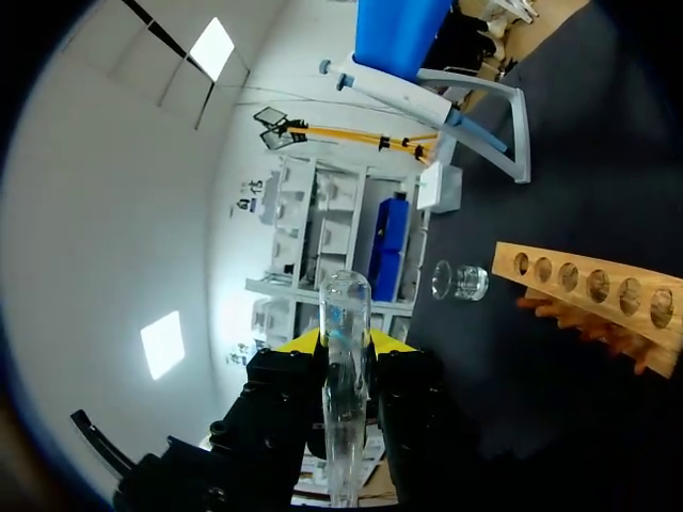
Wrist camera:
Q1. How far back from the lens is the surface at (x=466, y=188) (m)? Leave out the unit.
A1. 0.429

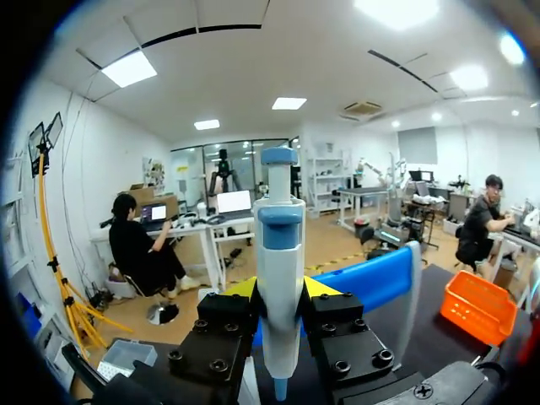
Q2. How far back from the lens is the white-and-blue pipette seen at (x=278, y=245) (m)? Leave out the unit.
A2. 0.083

